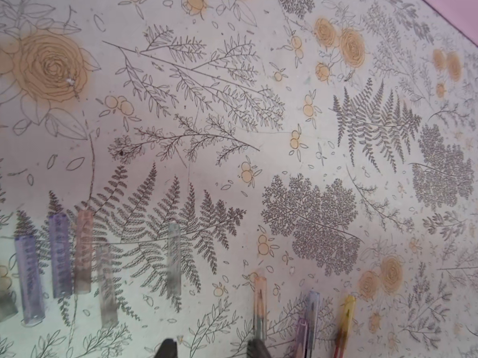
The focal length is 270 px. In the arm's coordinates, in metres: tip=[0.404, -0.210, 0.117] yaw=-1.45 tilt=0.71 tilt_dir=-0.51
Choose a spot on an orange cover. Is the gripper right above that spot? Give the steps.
Orange cover: at (260, 297)
Going straight down, the gripper lands at: (150, 287)
Offset right in the image ≈ 0.091 m
Offset up in the image ≈ -0.017 m
Image right, in the arm's axes = (cos(yaw), sin(yaw)) = (cos(-1.45), sin(-1.45)) = (0.121, -0.993)
Image up, in the arm's axes = (-sin(yaw), cos(yaw)) = (0.993, 0.121)
Move = offset right × image right + offset up × image up = 0.091 × (0.121, -0.993) + (-0.017) × (0.993, 0.121) = (-0.006, -0.092) m
Goal = tip + move = (0.404, -0.210) + (-0.006, -0.092) = (0.398, -0.302) m
Distance to move = √((-0.006)² + (-0.092)²) = 0.092 m
Lined up (within 0.02 m)? 0.092 ≥ 0.02, so no
